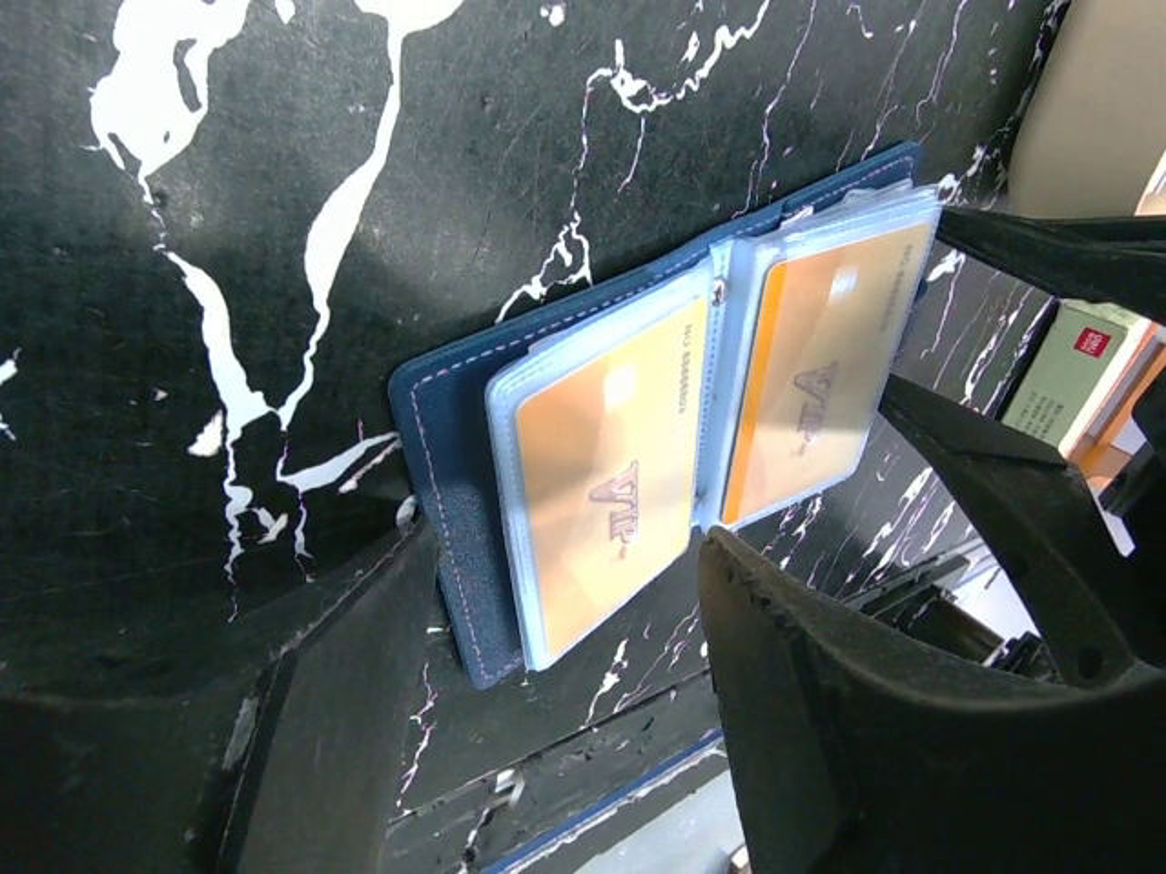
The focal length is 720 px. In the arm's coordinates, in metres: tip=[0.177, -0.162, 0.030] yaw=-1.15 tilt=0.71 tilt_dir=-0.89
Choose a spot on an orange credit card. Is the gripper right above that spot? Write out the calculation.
Orange credit card: at (831, 314)
Where the gripper would land: (543, 516)
Gap right in the picture ≈ 0.089 m
Gap up in the picture ≈ 0.018 m
Picture right, in the arm's axes = (cos(yaw), sin(yaw)) = (cos(-1.15), sin(-1.15)) = (0.408, -0.913)
Picture up, in the arm's axes = (-sin(yaw), cos(yaw)) = (0.913, 0.408)
Move = gap right × picture right + gap up × picture up = 0.089 × (0.408, -0.913) + 0.018 × (0.913, 0.408) = (0.053, -0.074) m
Goal = tip + move = (0.177, -0.162) + (0.053, -0.074) = (0.230, -0.236) m
Distance to move = √(0.053² + (-0.074)²) = 0.091 m
Lined up (within 0.02 m)? 0.091 ≥ 0.02, so no
